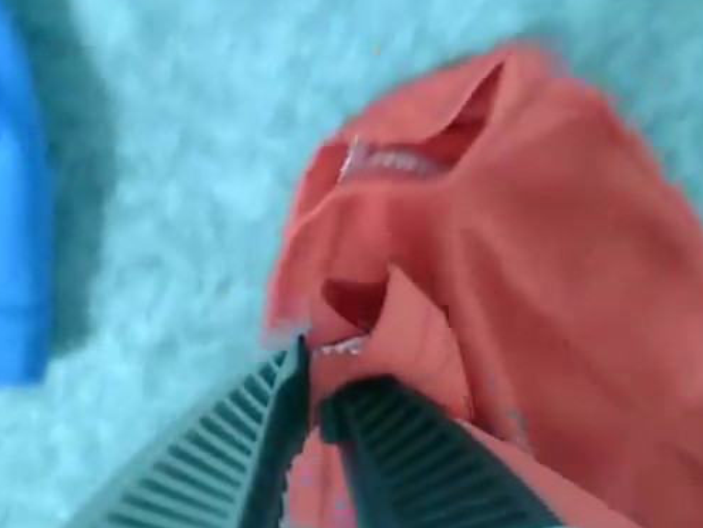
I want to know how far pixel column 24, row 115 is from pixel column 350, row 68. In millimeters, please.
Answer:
Around 72 millimeters.
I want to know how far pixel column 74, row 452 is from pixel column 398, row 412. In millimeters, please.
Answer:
Around 107 millimeters.
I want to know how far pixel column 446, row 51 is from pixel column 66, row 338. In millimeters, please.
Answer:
Around 120 millimeters.
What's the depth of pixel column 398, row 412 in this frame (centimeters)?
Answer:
Around 11.0 centimeters.
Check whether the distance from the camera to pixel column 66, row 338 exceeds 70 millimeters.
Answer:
Yes.
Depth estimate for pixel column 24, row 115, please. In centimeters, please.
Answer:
Around 12.6 centimeters.
